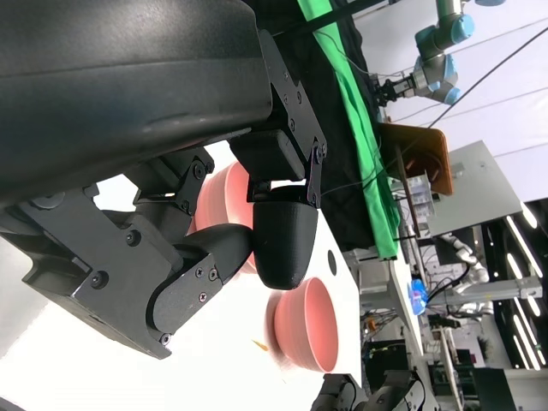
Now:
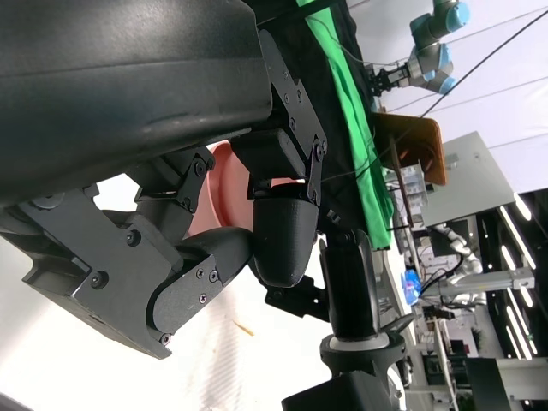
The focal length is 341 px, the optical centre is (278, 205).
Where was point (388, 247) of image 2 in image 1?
[395, 257]
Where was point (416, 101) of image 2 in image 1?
[421, 111]
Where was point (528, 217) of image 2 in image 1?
[534, 225]
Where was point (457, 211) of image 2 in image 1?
[463, 222]
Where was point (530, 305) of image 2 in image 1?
[537, 314]
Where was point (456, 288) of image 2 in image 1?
[463, 297]
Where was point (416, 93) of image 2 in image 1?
[421, 103]
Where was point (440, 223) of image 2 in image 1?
[446, 232]
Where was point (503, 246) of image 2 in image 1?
[508, 254]
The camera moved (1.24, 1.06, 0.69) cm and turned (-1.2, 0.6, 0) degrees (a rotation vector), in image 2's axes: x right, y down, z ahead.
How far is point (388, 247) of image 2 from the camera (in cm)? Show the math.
Match in image 1: (395, 257)
Lens distortion: small
Without the rotation = (395, 257) rotated by (1.2, -0.6, 0) degrees = (391, 250)
Shift in x = 391 − 388 = 3 px, too small to triangulate
Estimated depth ≈ 118.0 cm
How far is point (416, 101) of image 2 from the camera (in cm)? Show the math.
Match in image 1: (421, 111)
Lens distortion: small
Without the rotation = (421, 111) rotated by (1.2, -0.6, 0) degrees = (418, 104)
Shift in y = 104 − 101 = 3 px, too small to triangulate
Estimated depth ≈ 184.4 cm
